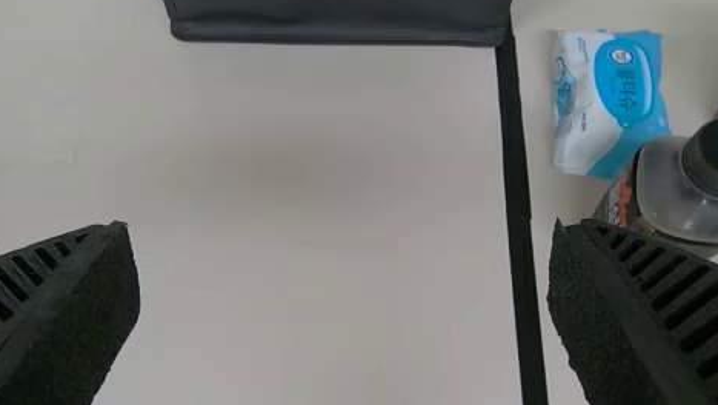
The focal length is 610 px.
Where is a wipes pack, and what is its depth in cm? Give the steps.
Pixel: (606, 73)
Edge pixels: (555, 104), (663, 104)
Size in the image = 663 − 555 = 108 px
Actual size ≈ 8.3 cm
Depth = focal length × actual size ÷ size in the image = 610 × 8.3 ÷ 108 = 46.9 cm
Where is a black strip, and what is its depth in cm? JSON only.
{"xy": [511, 107], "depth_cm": 51.9}
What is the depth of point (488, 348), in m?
0.432
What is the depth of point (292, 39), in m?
0.541
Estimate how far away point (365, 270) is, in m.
0.455
